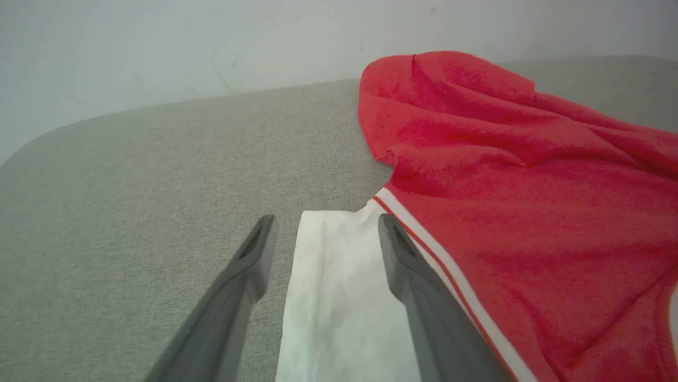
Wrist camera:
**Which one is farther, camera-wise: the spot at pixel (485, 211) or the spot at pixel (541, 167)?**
The spot at pixel (541, 167) lies farther out.

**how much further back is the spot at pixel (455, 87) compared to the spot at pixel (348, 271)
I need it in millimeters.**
It's 68 millimetres deeper.

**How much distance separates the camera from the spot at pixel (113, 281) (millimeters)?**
171 millimetres from the camera.

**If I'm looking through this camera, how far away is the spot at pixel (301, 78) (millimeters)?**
Somewhere near 504 millimetres.

